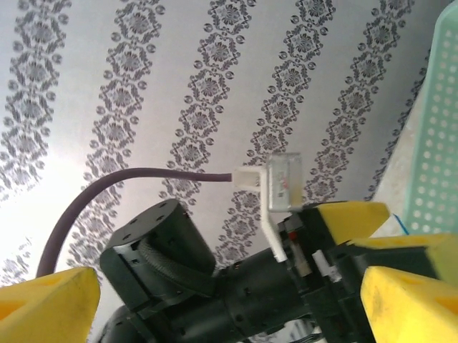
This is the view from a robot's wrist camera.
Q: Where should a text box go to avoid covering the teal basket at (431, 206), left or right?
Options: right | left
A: left
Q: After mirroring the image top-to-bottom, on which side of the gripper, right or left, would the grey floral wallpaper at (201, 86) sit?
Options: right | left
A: left
